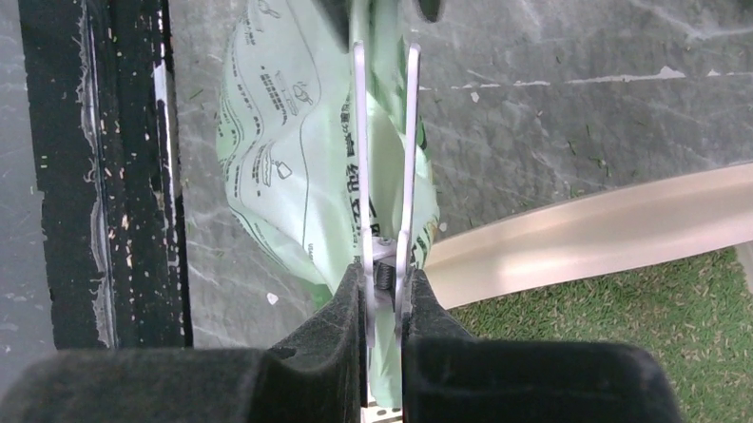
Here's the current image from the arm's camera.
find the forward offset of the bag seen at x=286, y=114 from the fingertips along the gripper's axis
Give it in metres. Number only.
0.10
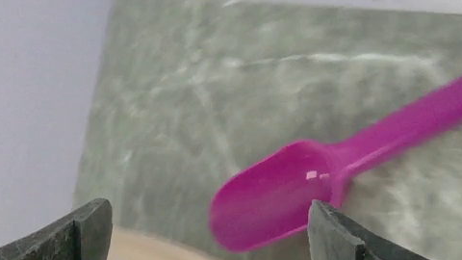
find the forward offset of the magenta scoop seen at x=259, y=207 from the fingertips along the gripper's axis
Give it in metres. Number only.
0.09
